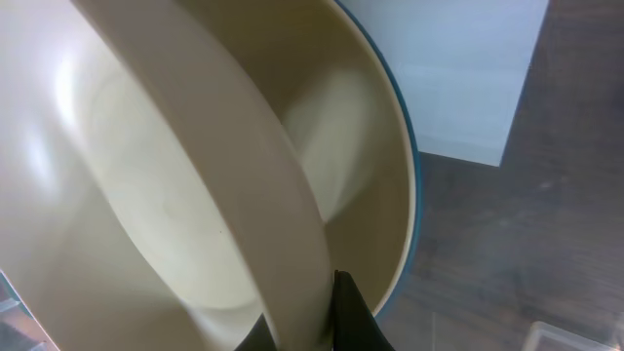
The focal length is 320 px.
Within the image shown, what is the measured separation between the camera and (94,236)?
0.19 meters

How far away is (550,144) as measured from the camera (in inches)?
5.57

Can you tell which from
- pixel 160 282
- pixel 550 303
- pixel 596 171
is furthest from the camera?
pixel 160 282

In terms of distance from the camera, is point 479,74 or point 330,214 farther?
point 330,214

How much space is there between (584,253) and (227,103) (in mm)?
173

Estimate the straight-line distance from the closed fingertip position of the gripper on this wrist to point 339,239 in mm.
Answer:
74

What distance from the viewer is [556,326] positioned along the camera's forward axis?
15.9cm

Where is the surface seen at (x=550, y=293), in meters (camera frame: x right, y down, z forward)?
(0.121, 0.060, 0.157)

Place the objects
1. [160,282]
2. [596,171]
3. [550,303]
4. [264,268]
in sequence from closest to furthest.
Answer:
[264,268] < [596,171] < [550,303] < [160,282]

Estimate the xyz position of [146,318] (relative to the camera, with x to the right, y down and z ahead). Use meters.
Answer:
(-0.091, 0.081, 0.176)

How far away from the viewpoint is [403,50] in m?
0.16

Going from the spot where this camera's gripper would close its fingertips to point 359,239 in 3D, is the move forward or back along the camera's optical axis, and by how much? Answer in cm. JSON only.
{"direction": "forward", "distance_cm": 6.0}

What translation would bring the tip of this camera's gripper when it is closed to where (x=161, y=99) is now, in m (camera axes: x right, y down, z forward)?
(-0.027, -0.049, -0.037)

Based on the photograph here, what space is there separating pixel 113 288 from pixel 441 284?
18.9 cm

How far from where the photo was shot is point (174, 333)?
0.560 ft

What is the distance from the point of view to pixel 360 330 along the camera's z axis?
6.2cm

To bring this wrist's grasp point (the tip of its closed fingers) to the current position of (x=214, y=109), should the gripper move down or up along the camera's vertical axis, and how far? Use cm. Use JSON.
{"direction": "up", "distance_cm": 4.9}

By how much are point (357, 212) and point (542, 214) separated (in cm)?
8.8

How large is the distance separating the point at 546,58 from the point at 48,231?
26.8 centimetres

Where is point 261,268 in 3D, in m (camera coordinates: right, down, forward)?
(-0.009, 0.019, 0.063)

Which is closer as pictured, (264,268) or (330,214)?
(264,268)

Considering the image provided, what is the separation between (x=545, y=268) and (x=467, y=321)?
0.171 feet

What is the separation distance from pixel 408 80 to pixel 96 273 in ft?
0.67

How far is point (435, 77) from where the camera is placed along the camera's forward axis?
156mm

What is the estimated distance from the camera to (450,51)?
0.15 metres

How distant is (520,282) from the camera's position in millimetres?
162

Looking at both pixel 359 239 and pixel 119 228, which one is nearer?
pixel 359 239
